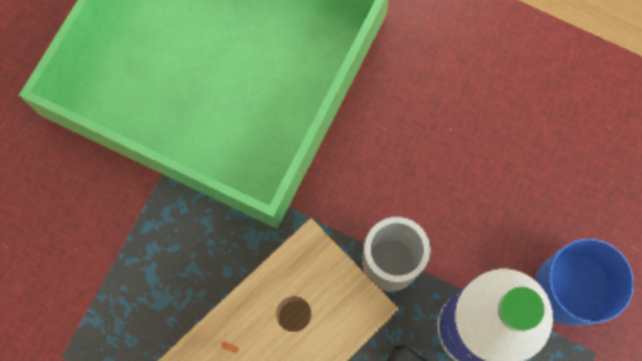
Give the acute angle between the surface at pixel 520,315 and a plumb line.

~90°

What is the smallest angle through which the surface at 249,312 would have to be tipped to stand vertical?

~90°

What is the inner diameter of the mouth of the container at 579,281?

~6.8 cm

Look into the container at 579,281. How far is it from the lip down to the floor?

~5.6 cm

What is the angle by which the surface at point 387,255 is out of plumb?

~90°

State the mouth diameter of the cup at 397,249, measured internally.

~4.4 cm

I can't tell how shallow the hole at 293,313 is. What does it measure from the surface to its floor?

~3.9 cm

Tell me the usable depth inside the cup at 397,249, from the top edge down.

~7.5 cm

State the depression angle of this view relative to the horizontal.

~76°

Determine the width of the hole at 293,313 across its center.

~3.0 cm

